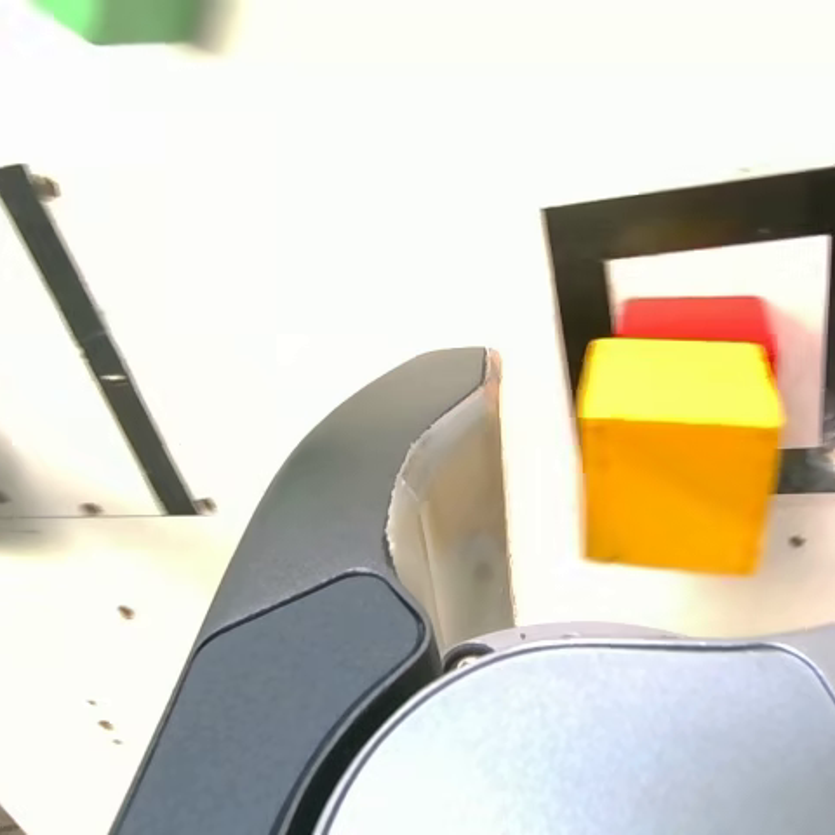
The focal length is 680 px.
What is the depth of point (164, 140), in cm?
21.5
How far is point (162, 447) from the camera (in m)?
0.283
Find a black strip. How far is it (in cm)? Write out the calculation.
Location: (89, 340)
Opposite edges: (3, 167), (182, 513)
Size in the image = √((182 − 3)² + (513 − 167)²) = 390 px
Actual size ≈ 14.9 cm
Depth = focal length × actual size ÷ size in the image = 680 × 14.9 ÷ 390 = 26.0 cm
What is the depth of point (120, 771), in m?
0.439
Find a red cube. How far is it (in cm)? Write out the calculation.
Location: (694, 320)
Opposite edges: (628, 299), (776, 340)
Size in the image = √((776 − 628)² + (340 − 299)²) = 154 px
Actual size ≈ 4.5 cm
Depth = focal length × actual size ÷ size in the image = 680 × 4.5 ÷ 154 = 19.9 cm
